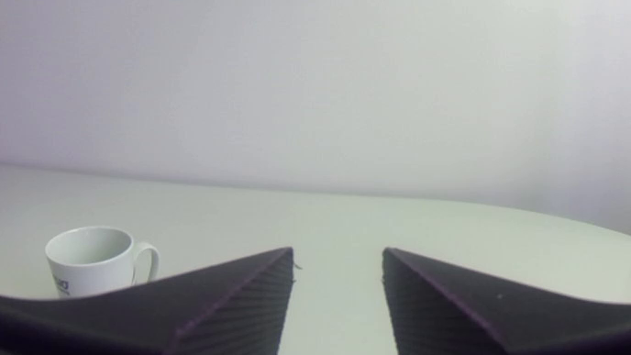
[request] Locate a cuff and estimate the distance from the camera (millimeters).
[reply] This image doesn't seem to have a cuff in it.
[request] So how far is the surface at (x=333, y=66) from the surface at (x=506, y=40), in millimeters? Tell me briefly.
[reply] Approximately 336 mm.
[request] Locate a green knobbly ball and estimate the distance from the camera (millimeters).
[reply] I can't tell, because I don't see any green knobbly ball.
[request] The cup at (x=89, y=270) is how far from the surface at (x=314, y=27), in millimeters? Tell me briefly.
[reply] Close to 596 mm.
[request] What depth does the camera see the surface at (x=539, y=138) at, in millimeters? Answer in a sentence.
[reply] The surface at (x=539, y=138) sits about 748 mm away.
